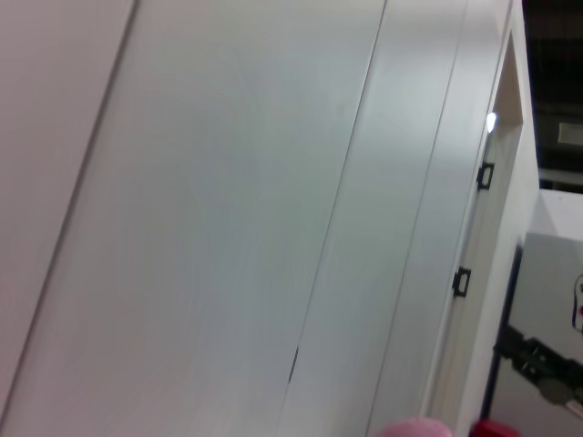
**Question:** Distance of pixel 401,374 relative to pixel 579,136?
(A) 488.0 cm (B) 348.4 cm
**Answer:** (B)

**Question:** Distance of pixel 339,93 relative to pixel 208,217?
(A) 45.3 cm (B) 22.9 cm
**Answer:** (B)

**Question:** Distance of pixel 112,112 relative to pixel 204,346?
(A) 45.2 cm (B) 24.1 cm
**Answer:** (B)

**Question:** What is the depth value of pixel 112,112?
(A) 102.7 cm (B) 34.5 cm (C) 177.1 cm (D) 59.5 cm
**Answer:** (B)

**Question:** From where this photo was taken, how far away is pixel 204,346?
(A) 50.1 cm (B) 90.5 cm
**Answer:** (A)

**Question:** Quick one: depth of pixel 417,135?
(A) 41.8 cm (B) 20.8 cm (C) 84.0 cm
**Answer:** (C)

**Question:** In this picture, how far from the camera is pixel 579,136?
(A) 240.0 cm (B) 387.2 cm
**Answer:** (B)

